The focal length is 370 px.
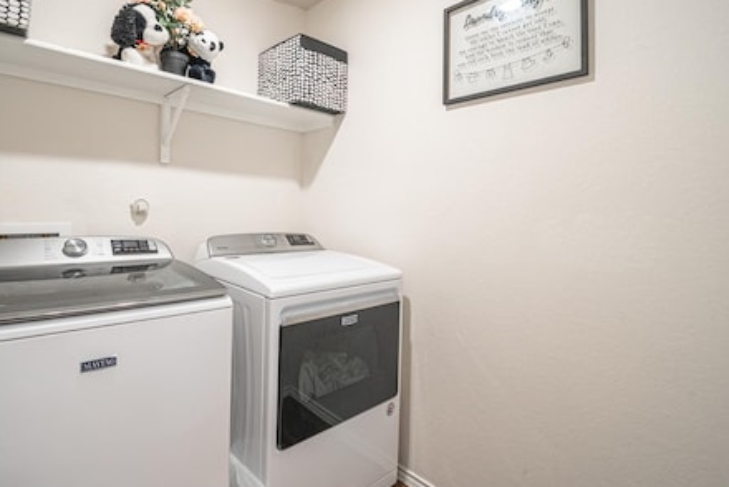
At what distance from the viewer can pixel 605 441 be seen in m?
1.34

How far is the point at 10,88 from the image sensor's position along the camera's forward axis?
46.9 inches

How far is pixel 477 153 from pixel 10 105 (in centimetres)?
184

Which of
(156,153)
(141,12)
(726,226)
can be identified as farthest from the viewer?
(156,153)

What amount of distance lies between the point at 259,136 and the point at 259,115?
0.14m

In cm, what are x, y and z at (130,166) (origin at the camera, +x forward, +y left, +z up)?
(152, 108, 36)

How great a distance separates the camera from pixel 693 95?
3.63ft

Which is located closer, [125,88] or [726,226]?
[726,226]

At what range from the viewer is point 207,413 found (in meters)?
1.14

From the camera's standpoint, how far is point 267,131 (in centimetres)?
203

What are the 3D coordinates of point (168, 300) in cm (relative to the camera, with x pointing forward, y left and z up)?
(104, 58, -16)

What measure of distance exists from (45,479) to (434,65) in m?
1.90

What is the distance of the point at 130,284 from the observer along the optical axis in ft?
3.60

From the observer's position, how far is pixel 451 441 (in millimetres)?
1704

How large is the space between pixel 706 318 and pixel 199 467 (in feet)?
4.94

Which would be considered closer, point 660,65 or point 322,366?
point 660,65

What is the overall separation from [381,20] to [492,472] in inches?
81.0

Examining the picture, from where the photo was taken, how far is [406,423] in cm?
185

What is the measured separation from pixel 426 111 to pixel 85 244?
1498mm

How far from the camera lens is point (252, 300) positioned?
1309mm

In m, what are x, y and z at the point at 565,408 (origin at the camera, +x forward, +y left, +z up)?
(1.40, -0.66, -0.54)

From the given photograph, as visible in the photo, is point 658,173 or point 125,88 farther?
point 125,88

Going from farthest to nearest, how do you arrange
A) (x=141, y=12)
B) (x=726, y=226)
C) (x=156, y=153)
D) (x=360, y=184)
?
(x=360, y=184), (x=156, y=153), (x=141, y=12), (x=726, y=226)
